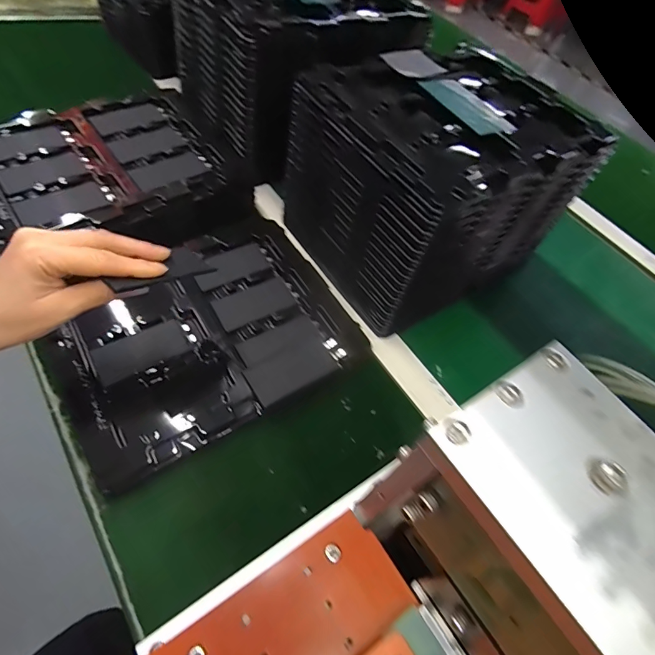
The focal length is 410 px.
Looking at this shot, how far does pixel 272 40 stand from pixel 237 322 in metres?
0.303

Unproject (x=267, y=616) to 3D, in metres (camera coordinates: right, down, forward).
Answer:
(-0.033, 0.158, 0.224)

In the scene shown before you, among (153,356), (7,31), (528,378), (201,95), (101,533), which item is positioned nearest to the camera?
(528,378)

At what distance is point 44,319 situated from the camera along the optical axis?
0.285 m

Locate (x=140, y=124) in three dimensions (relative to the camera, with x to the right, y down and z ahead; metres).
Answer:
(-0.240, -0.260, 0.526)

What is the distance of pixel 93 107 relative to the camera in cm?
52.0

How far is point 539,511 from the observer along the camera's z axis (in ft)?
0.459

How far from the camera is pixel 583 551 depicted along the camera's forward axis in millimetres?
133

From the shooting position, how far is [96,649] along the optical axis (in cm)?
35.1

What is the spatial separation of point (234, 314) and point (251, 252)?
0.088 metres

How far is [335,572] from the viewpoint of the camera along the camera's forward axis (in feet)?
0.777

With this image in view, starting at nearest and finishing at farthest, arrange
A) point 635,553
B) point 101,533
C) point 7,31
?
point 635,553 < point 101,533 < point 7,31

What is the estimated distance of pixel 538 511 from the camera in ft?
0.459

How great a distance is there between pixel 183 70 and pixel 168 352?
459 mm

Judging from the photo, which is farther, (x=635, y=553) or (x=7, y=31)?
(x=7, y=31)

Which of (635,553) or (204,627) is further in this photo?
(204,627)

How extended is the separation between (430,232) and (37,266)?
29.1 cm

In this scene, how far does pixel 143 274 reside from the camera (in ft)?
0.997

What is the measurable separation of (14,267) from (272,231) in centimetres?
28.0

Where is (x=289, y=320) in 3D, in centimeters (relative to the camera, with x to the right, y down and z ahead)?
(-4.0, -0.7, 43.8)

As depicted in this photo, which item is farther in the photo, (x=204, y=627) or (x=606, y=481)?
(x=204, y=627)

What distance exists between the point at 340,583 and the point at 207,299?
0.302m

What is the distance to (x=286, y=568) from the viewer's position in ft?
0.781
